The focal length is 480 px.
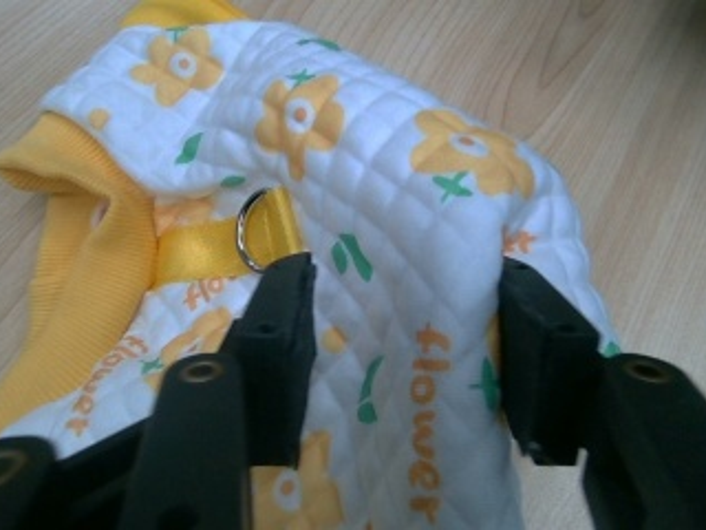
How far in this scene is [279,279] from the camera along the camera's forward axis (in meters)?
0.09

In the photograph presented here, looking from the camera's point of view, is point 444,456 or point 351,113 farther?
point 351,113

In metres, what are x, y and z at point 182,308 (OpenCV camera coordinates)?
(-0.049, 0.012, 0.137)

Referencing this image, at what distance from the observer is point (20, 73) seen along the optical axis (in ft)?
0.59

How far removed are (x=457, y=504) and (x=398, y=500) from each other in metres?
0.01

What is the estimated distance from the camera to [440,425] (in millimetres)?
83

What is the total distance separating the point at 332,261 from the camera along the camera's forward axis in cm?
10.8

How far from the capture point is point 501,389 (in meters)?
0.09

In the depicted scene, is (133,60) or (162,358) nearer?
(162,358)

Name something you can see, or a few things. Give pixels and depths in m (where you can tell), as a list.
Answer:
- garment (398,186): 0.093 m
- metal ring (250,232)

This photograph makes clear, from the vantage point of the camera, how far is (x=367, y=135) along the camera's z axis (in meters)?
0.10

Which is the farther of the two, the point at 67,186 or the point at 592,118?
the point at 592,118

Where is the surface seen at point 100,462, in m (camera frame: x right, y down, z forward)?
(-0.034, 0.027, 0.064)

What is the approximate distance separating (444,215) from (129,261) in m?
0.11

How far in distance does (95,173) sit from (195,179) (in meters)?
0.03

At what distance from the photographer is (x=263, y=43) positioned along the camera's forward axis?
15.3cm

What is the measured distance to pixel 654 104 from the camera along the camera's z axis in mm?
217

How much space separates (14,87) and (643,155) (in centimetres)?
25.7
